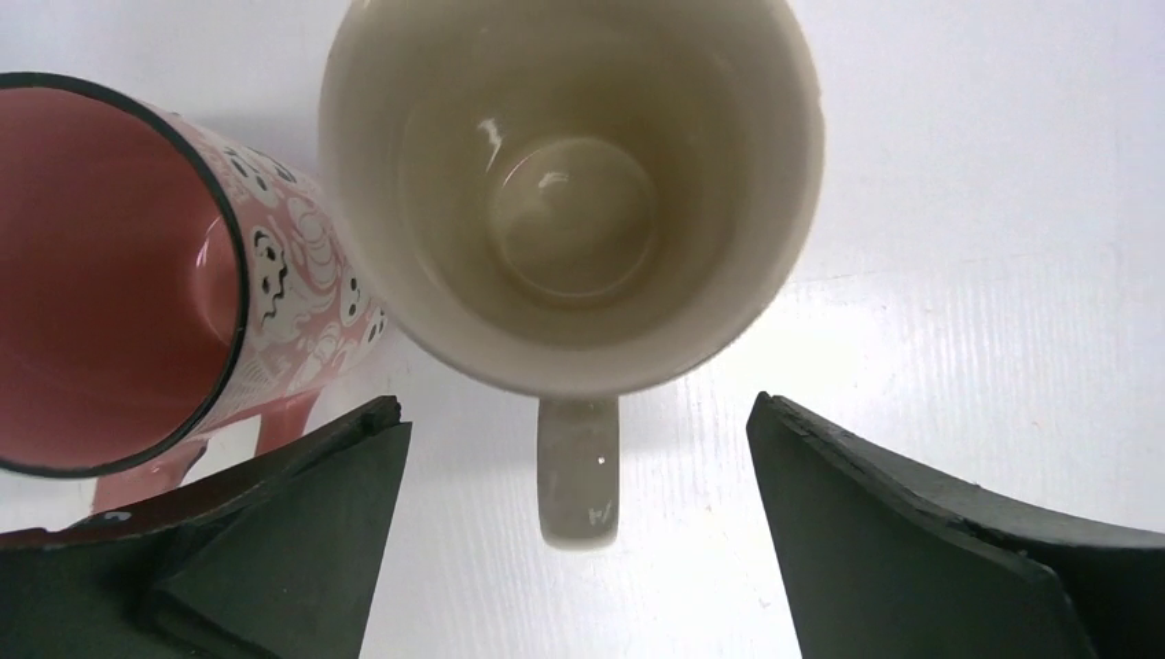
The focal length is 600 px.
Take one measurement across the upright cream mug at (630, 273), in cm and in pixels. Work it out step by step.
Real size: about 7.9 cm
Edge pixels: (366, 273), (789, 273)
Size in pixels = 789 - 366 = 423 px
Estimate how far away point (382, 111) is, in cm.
12.1
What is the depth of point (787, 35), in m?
0.099
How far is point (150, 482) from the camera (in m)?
0.144
